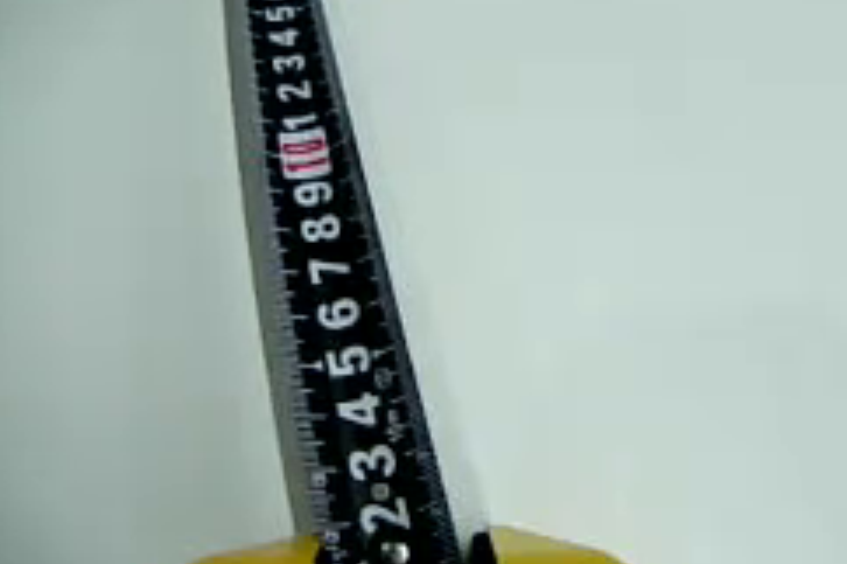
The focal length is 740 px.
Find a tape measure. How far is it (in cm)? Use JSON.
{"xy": [348, 408], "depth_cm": 13.5}
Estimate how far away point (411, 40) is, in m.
0.20
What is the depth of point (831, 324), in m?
0.15
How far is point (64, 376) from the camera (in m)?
0.15
